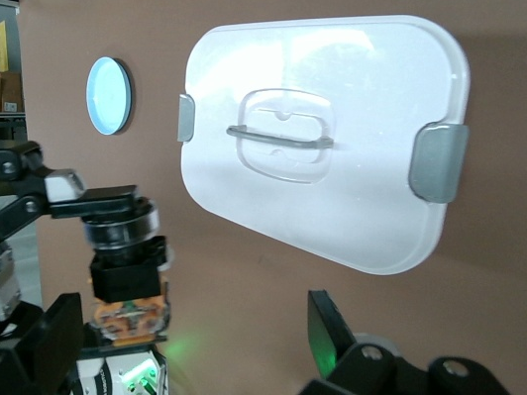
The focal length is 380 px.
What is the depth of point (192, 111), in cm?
50.6
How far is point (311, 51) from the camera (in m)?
0.38
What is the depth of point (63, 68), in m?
1.11
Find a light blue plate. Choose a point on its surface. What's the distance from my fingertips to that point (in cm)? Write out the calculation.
Where the fingertips would meet: pixel (195, 298), depth ~ 16.4 cm
Light blue plate: pixel (109, 92), depth ~ 92.0 cm
Forward = object depth - fingertip depth = 92.0 - 16.4 = 75.6 cm
Right of the fingertips ~ -25.6 cm
Down from the fingertips ~ -22.0 cm
Total distance = sqrt(forward**2 + right**2 + down**2) = sqrt(75.6**2 + (-25.6)**2 + (-22.0)**2) = 82.8 cm
